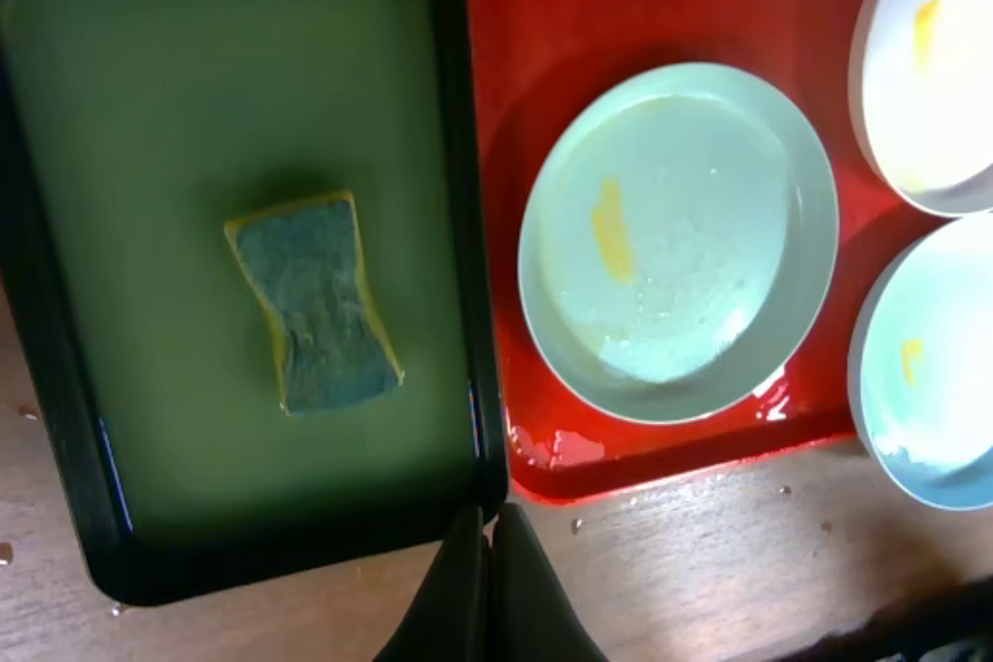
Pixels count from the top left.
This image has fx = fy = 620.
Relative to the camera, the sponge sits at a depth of 265 millimeters.
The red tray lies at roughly 299 millimeters from the camera.
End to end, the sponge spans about 93 millimeters.
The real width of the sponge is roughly 46 millimeters.
